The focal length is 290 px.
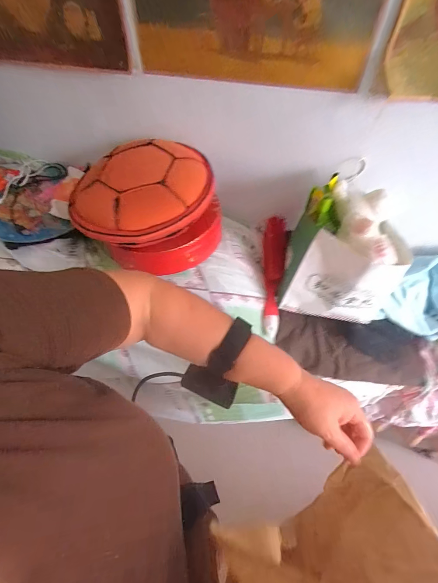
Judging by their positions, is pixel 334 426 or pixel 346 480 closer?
pixel 334 426

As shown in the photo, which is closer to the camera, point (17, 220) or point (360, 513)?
point (360, 513)

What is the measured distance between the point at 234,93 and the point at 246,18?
134 mm

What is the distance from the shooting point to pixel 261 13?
46.5 centimetres

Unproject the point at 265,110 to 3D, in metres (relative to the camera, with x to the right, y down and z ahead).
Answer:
(0.098, -0.382, 0.614)

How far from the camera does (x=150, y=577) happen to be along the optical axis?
0.20 meters

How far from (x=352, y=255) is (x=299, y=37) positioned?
0.38 meters

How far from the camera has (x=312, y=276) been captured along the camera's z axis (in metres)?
0.62

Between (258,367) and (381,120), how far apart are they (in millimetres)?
571

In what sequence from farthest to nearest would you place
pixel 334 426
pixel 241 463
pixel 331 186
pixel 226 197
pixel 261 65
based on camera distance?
pixel 241 463 > pixel 226 197 > pixel 331 186 > pixel 261 65 > pixel 334 426

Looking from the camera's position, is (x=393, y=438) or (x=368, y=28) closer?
(x=368, y=28)

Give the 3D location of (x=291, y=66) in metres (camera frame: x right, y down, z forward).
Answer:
(0.132, -0.413, 0.534)

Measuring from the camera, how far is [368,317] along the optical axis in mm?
666

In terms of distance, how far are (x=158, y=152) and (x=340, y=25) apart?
392mm

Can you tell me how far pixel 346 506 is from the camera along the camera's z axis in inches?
20.76

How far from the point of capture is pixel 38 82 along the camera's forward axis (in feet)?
2.68

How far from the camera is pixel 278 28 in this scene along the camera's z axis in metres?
0.48

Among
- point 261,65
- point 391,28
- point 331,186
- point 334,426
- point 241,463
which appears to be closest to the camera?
point 334,426

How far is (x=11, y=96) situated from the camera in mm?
879

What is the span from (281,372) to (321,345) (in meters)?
0.47

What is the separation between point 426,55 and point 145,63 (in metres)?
0.66

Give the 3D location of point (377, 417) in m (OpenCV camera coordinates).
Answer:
(0.475, 0.378, 0.874)

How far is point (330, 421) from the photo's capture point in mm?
310
